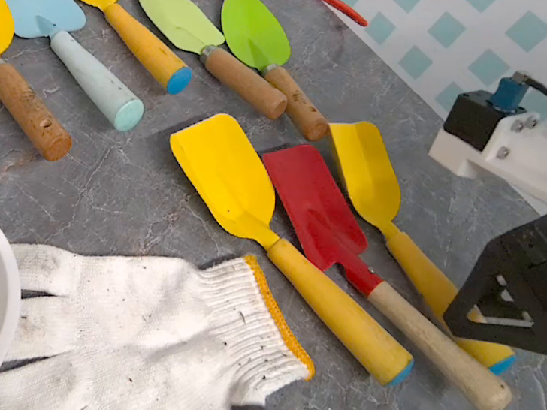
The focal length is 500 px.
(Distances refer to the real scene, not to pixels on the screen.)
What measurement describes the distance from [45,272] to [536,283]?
27.5 centimetres

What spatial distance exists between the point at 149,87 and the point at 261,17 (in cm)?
18.8

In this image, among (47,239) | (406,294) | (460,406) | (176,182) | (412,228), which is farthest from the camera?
(412,228)

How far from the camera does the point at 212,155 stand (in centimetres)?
38.3

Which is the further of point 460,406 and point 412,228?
point 412,228

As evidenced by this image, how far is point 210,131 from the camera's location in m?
0.391

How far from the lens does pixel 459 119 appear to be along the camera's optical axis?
0.392m

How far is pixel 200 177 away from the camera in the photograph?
1.208 feet

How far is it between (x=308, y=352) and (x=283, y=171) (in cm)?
13.3

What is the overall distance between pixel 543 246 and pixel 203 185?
0.628 feet

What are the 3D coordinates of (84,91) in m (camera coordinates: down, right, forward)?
(-0.082, -0.144, 0.366)

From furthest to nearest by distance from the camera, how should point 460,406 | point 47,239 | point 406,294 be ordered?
point 406,294 > point 460,406 > point 47,239

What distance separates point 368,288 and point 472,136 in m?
0.117

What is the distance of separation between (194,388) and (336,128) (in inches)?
10.22

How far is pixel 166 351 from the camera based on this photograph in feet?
0.945

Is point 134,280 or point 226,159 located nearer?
point 134,280

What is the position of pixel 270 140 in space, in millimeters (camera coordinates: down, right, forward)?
(-53, -6, 458)

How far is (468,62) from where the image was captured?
67.7 cm

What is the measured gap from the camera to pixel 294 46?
0.566 meters

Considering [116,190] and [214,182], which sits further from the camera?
[214,182]

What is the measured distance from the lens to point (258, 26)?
0.541m

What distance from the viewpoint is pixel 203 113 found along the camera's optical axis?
0.431 m

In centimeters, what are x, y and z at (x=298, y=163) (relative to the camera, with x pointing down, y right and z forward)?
(-3.3, 1.6, 44.0)
